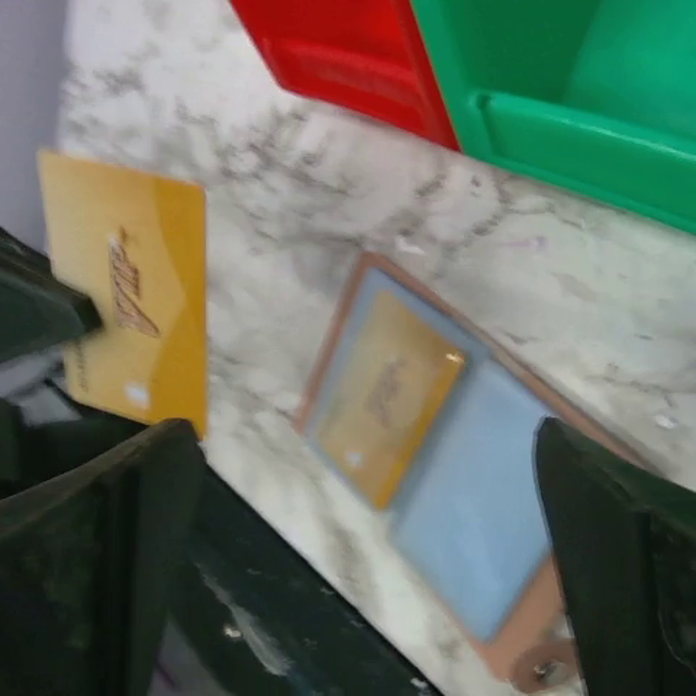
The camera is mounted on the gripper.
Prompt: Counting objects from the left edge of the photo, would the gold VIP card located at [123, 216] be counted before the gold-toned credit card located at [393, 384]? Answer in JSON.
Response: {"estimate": "yes"}

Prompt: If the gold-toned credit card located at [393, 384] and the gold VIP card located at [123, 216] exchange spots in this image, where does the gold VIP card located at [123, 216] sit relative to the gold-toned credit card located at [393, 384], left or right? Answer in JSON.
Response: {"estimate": "right"}

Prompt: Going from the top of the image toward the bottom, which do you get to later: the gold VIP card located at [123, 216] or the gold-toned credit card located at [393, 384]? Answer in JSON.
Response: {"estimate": "the gold-toned credit card"}

